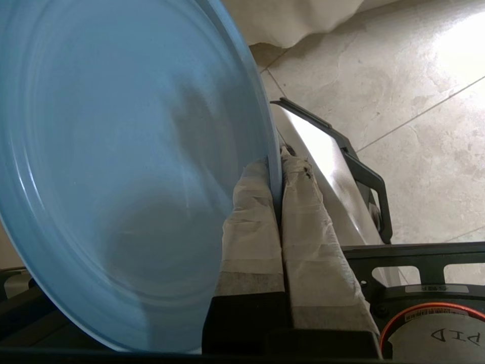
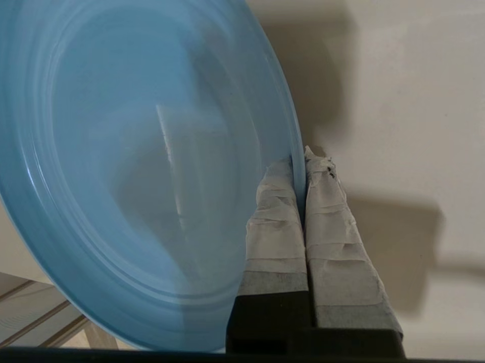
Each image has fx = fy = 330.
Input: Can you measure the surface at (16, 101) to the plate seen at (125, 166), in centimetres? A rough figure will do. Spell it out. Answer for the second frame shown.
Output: Seven centimetres.
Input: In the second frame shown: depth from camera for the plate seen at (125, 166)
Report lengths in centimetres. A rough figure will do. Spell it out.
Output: Twenty centimetres.
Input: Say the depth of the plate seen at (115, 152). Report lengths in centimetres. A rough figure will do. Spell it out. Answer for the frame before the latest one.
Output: Nineteen centimetres.
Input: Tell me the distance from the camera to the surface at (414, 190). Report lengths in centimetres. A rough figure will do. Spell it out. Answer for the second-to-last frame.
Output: Eighty-five centimetres.
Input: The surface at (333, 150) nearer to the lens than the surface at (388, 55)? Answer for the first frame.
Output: Yes.
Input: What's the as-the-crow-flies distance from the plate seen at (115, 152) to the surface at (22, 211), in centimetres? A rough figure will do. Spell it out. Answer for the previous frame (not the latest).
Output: Seven centimetres.
